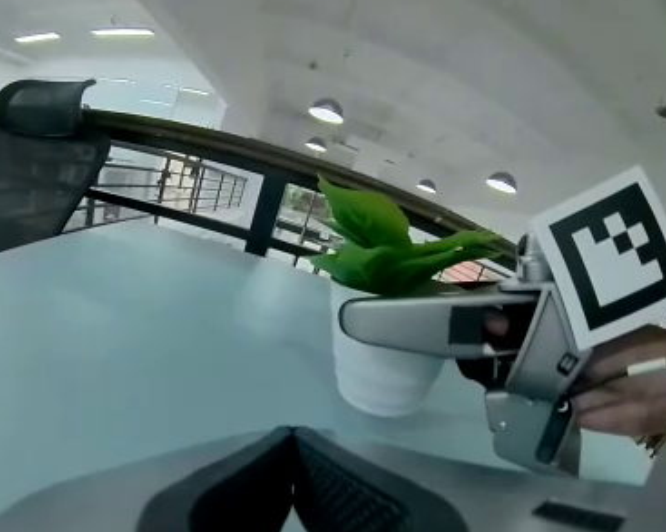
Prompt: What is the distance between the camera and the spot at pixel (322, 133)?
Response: 6.37 m

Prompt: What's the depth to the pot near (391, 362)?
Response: 0.17 m

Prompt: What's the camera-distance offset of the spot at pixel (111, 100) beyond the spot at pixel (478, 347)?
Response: 3.75 m

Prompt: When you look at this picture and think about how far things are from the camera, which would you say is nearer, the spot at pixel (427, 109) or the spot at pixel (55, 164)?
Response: The spot at pixel (55, 164)

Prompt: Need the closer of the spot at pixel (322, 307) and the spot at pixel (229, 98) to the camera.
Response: The spot at pixel (322, 307)

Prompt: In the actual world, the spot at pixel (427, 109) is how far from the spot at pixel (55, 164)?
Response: 5.87 m

